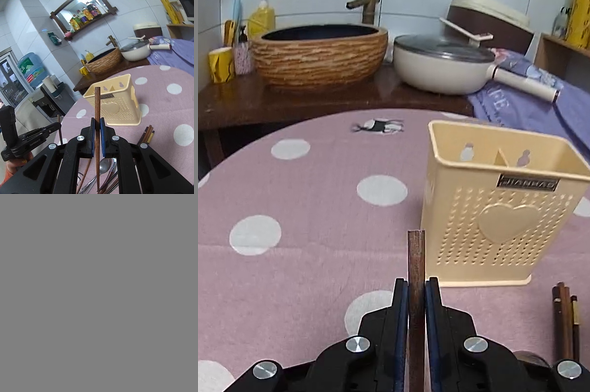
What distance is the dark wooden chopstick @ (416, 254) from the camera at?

12.3 centimeters

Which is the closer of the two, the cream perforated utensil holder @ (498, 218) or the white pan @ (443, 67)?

the cream perforated utensil holder

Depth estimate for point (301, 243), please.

34.4 centimeters

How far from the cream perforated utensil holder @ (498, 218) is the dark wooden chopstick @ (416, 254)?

14.5 centimeters

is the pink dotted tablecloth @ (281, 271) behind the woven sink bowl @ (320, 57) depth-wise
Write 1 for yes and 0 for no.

0

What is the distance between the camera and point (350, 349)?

7.7 centimeters

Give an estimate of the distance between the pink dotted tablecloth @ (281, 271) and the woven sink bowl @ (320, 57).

51.9 centimeters

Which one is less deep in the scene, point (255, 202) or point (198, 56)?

point (255, 202)

